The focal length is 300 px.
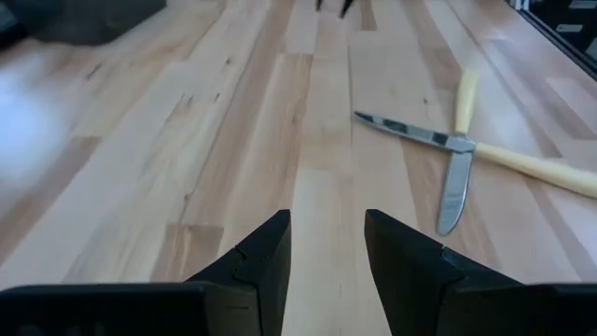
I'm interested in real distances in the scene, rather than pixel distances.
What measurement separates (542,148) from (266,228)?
27.7 centimetres

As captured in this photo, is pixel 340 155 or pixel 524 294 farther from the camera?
pixel 340 155

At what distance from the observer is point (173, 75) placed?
13.59 inches

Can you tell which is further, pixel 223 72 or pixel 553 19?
pixel 553 19

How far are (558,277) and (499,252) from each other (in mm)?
32

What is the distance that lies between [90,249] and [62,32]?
0.349 metres

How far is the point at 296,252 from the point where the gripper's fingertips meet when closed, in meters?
0.089

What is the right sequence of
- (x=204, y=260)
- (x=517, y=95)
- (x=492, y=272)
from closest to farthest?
(x=492, y=272) < (x=204, y=260) < (x=517, y=95)

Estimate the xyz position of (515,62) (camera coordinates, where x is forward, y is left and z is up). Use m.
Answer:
(0.365, -0.261, 0.133)

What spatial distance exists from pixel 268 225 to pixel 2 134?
322 mm

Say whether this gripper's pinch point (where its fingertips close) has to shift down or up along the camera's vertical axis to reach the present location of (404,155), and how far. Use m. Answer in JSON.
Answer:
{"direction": "up", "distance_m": 0.032}

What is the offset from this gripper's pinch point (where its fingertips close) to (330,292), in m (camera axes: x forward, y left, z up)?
(0.064, -0.007, -0.051)

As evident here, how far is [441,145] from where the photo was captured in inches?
10.02

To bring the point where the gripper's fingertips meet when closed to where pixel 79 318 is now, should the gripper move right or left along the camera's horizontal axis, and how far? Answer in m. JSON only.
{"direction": "left", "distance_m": 0.037}

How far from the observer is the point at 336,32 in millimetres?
427

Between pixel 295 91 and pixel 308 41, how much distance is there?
0.406 ft

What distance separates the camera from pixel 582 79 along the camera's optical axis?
0.334 m

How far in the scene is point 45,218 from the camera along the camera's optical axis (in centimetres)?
20.9

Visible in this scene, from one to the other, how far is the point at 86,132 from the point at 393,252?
11.83 inches

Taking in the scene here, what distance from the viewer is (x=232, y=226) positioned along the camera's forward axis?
0.205 metres

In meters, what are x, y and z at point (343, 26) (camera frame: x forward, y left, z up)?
(0.440, -0.062, 0.211)

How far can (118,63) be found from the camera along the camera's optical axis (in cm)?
36.4

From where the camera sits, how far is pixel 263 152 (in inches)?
10.04

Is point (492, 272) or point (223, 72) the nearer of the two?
point (492, 272)

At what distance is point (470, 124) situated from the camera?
0.282m

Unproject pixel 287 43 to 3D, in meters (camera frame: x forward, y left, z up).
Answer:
(0.401, 0.018, 0.170)

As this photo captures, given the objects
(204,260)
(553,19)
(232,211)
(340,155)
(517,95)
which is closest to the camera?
(204,260)
